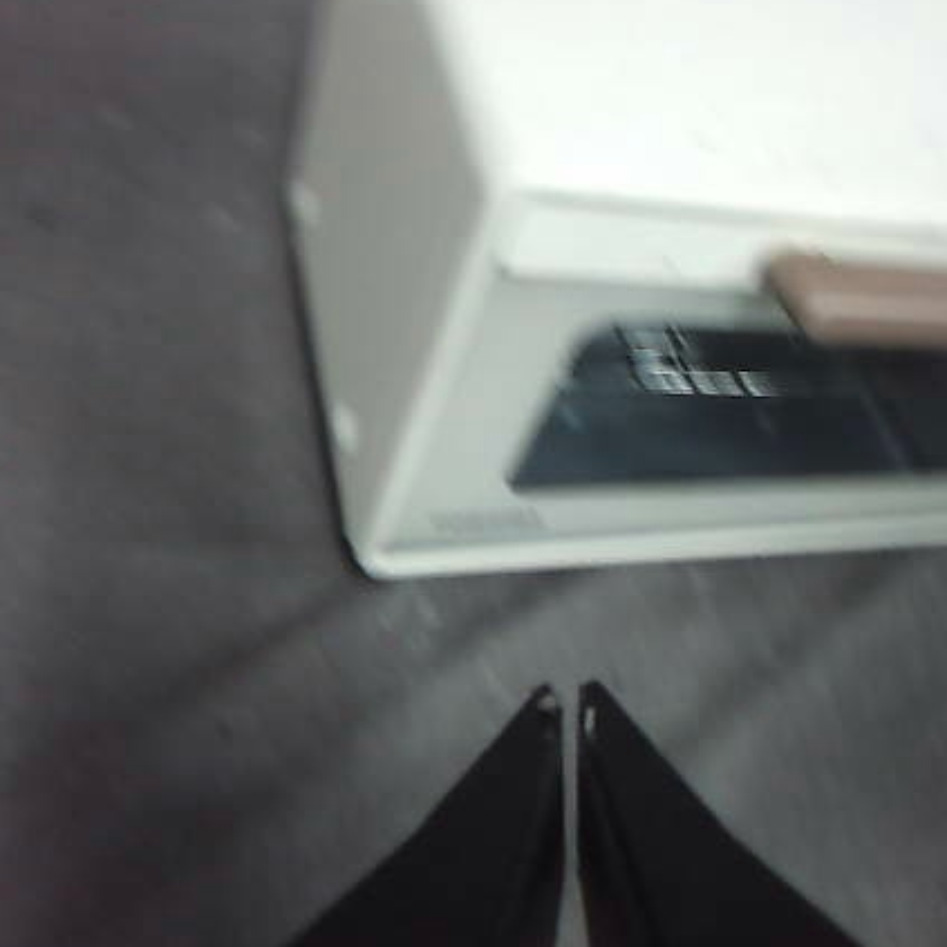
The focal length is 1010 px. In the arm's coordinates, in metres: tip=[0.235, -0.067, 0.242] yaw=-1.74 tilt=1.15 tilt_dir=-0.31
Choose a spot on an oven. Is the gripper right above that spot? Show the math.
Oven: pixel (782, 269)
Spot straight below the gripper: below the image
Offset right in the image ≈ 0.067 m
Offset up in the image ≈ 0.156 m
Image right, in the arm's axes = (cos(yaw), sin(yaw)) = (cos(-1.74), sin(-1.74)) = (-0.168, -0.986)
Image up, in the arm's axes = (-sin(yaw), cos(yaw)) = (0.986, -0.168)
Move = offset right × image right + offset up × image up = 0.067 × (-0.168, -0.986) + 0.156 × (0.986, -0.168) = (0.143, -0.092) m
Goal = tip + move = (0.235, -0.067) + (0.143, -0.092) = (0.378, -0.159) m
Distance to move = √(0.143² + (-0.092)²) = 0.170 m
Lined up (within 0.02 m)? 0.170 ≥ 0.02, so no
